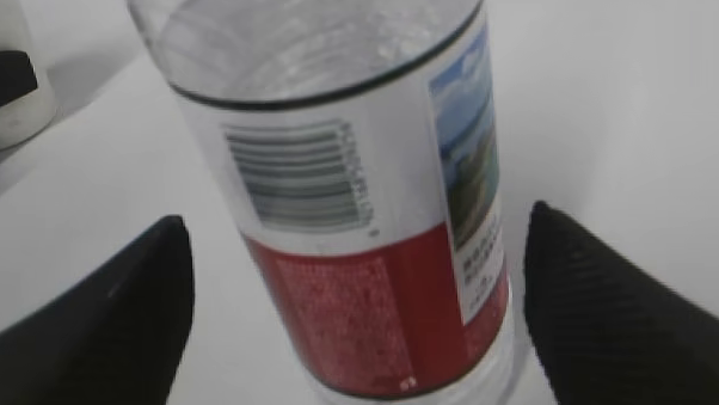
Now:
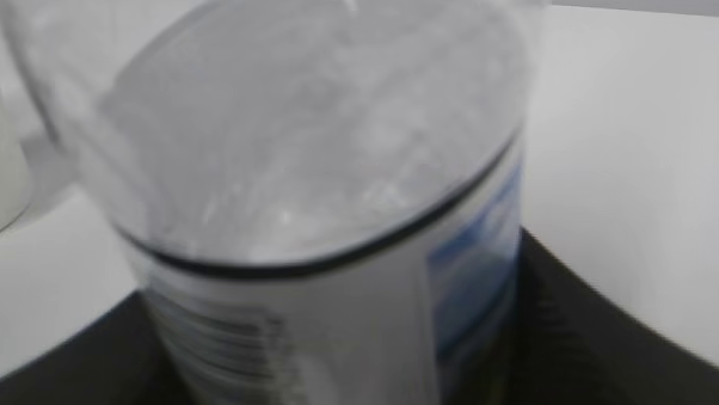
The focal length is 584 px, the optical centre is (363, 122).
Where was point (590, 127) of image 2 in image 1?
[554, 58]
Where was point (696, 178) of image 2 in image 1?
[642, 93]
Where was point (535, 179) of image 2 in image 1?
[508, 104]
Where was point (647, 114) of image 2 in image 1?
[602, 44]
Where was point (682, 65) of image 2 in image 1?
[632, 1]
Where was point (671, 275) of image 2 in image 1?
[619, 168]
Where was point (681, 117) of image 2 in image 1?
[630, 45]
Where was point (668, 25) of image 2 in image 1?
out of view
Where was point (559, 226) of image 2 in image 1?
[529, 138]
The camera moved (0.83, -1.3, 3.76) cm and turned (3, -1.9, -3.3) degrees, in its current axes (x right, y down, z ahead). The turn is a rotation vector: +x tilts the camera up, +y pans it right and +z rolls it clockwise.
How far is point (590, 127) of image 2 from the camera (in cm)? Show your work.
In image 1: (554, 58)
Lens distortion: small
Without the rotation = (554, 58) rotated by (-3, 1.9, 3.3) degrees = (577, 100)
Parallax in y = 100 - 127 = -27 px
Pixels from centre = 100 - 122 = -22 px
Depth = (focal length · move down - pixels from centre · move ahead) / parallax = (584 · (-1.3) - (-22) · 3.76) / (-27) = (-759.2 - (-82.72)) / (-27) = -676.48 / (-27) = 25.1 cm
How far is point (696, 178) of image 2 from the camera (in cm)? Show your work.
In image 1: (642, 93)
Lens distortion: small
Without the rotation = (642, 93) rotated by (-3, 1.9, 3.3) degrees = (666, 140)
Parallax in y = 140 - 178 = -38 px
Pixels from centre = 140 - 122 = 18 px
Depth = (focal length · move down - pixels from centre · move ahead) / parallax = (584 · (-1.3) - 18 · 3.76) / (-38) = (-759.2 - 67.68) / (-38) = -826.88 / (-38) = 21.8 cm
